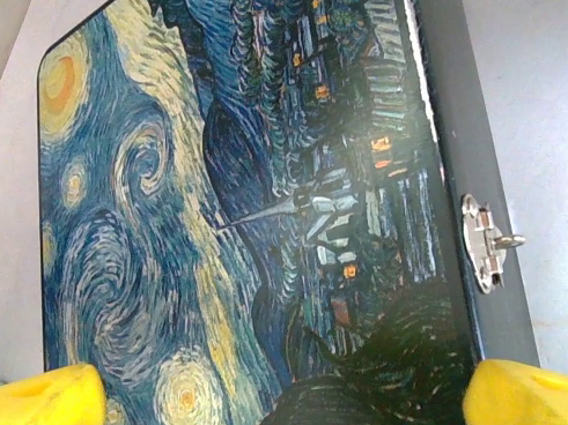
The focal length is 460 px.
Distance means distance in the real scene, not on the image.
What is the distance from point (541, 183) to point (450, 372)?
3.86 inches

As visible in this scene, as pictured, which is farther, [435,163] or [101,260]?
[101,260]

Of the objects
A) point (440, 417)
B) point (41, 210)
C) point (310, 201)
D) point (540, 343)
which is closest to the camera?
point (440, 417)

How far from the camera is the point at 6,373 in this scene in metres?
0.39

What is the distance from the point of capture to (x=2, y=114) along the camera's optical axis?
431 mm

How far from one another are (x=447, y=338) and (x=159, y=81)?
0.404ft

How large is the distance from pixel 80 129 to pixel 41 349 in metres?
0.25

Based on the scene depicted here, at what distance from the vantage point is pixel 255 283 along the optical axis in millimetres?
128

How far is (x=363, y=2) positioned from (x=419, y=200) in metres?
0.05

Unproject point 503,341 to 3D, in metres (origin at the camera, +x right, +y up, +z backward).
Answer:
(0.056, -0.033, -0.114)

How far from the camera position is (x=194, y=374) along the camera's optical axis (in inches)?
5.47

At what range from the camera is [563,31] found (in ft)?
0.53

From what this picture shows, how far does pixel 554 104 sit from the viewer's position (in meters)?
0.16

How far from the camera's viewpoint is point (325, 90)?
0.392ft

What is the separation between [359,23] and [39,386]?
0.351 feet

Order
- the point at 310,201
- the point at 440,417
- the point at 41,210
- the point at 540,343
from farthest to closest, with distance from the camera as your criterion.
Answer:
the point at 41,210, the point at 540,343, the point at 310,201, the point at 440,417

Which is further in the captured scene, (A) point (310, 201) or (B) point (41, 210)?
(B) point (41, 210)

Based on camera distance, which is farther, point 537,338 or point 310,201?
point 537,338

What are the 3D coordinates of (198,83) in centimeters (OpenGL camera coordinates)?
(-2.8, 4.2, -14.7)

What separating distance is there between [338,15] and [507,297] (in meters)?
0.09

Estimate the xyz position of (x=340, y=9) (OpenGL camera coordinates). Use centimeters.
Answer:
(1.5, 5.3, -11.8)

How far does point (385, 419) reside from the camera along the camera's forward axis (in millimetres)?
105

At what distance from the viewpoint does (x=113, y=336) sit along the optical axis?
162 millimetres
